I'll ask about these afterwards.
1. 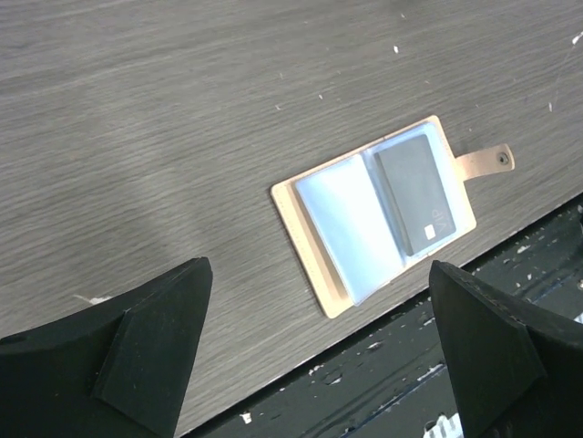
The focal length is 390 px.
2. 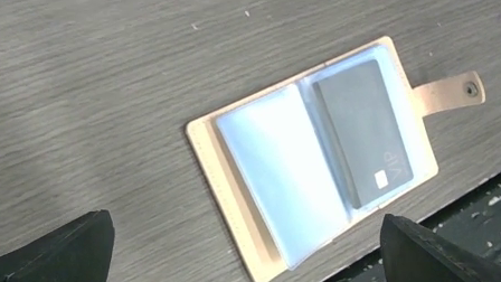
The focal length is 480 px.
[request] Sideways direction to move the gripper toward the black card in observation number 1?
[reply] Right
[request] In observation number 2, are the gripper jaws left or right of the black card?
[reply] Left
